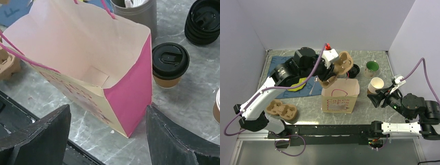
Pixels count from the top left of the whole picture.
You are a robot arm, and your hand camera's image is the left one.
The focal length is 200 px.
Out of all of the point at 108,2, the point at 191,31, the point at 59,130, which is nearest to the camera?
the point at 59,130

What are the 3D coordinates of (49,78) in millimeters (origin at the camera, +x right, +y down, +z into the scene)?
(-114, -7, 381)

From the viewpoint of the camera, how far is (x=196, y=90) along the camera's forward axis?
492 millimetres

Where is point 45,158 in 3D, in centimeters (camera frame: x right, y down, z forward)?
(-3.1, 3.7, 9.8)

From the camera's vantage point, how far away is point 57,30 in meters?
0.404

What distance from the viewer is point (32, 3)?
0.757 m

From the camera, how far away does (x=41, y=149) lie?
94mm

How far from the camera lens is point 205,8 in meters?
0.479

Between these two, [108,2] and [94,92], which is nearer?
[94,92]

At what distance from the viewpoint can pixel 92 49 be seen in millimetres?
454

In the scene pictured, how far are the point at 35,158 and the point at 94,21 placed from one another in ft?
0.967

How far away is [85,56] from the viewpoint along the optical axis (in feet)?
1.711

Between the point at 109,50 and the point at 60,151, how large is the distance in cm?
30.1

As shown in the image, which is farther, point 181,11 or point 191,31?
point 181,11

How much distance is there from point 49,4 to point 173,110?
355 millimetres

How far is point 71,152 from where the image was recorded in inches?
19.70
